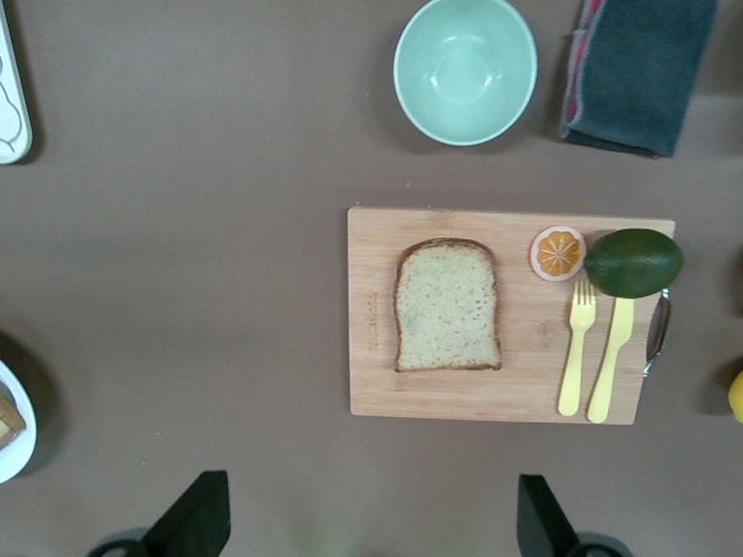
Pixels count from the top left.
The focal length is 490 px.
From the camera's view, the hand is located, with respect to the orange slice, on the left.
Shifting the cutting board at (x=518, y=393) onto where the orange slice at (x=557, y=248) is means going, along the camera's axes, 1.0 inches to the right, 6.2 inches up and 2.4 inches back.
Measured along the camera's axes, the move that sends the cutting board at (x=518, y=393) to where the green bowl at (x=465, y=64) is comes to 2.9 inches to the left, 12.7 inches up and 4.3 inches back.
